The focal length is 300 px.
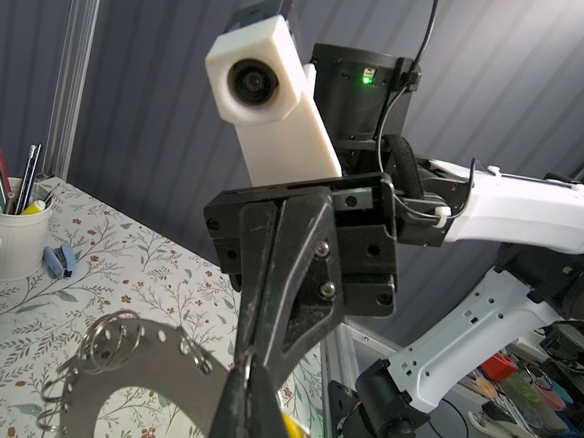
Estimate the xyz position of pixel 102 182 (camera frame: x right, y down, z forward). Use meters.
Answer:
(-0.471, -0.084, 0.686)

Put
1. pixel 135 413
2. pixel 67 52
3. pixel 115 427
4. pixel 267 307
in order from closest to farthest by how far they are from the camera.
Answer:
pixel 267 307, pixel 115 427, pixel 135 413, pixel 67 52

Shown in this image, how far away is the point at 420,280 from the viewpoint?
0.760 meters

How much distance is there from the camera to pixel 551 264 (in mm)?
383

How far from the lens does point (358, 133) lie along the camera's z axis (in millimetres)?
216

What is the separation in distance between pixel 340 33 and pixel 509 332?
507 mm

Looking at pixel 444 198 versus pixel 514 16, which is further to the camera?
pixel 514 16

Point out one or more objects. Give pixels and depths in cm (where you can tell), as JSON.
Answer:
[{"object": "yellow tag", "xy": [296, 435]}, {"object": "small blue stapler", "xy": [61, 260], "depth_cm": 44.7}, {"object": "keyring", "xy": [142, 376]}, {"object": "white pencil pot", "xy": [9, 242], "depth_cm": 36.4}]

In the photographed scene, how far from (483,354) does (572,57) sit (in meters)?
0.511

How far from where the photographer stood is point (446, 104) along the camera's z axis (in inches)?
24.32

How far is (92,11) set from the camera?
21.39 inches

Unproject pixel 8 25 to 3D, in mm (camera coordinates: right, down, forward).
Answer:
(-466, -298, 424)

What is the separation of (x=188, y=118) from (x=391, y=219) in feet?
1.909

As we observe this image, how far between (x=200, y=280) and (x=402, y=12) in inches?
23.96

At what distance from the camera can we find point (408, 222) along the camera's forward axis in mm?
240

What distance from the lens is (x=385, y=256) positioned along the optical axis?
163mm

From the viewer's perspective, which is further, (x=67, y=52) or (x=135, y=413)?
(x=67, y=52)

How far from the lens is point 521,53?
23.16 inches
